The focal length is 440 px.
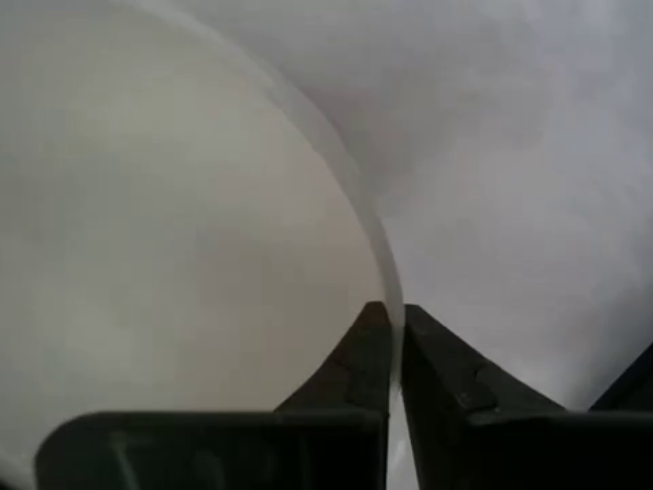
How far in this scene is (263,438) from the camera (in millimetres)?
34

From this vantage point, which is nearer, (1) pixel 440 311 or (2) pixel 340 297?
(2) pixel 340 297

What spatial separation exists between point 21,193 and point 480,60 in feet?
0.48

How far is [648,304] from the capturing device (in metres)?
0.17

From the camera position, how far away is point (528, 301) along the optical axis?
0.564ft

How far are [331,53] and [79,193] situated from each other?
0.09 metres

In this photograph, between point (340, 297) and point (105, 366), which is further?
point (105, 366)

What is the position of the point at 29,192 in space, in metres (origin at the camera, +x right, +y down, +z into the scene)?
(-0.089, -0.016, 0.137)

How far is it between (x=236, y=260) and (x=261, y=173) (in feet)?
0.10

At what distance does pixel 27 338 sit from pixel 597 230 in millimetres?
200

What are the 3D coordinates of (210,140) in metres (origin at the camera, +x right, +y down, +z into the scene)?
(-0.032, -0.029, 0.124)

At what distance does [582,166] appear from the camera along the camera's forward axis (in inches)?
5.61

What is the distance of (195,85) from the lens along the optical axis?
4.58 inches

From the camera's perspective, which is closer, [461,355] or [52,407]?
[461,355]

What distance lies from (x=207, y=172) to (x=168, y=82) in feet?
0.08

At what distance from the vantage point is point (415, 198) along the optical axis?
15.7 centimetres

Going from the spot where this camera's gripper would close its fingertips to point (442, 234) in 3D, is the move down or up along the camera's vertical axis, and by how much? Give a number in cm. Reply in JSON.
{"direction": "up", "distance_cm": 2.3}

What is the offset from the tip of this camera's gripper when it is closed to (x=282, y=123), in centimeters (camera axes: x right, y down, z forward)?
(-2.9, -5.1, 0.8)

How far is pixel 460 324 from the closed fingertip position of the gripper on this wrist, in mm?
85

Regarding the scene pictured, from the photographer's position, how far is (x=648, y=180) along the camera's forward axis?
0.14 m

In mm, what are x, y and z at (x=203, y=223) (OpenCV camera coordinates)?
(-37, -6, 136)

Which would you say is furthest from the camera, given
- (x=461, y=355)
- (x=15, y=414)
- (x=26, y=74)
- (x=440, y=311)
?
(x=440, y=311)

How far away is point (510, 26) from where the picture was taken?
0.13m

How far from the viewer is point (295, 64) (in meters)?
0.14

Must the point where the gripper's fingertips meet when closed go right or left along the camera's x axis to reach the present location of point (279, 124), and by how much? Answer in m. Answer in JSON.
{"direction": "left", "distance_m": 0.030}

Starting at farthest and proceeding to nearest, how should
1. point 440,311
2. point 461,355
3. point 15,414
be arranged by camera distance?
point 440,311 > point 15,414 > point 461,355

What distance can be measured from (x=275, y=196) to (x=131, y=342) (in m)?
0.07
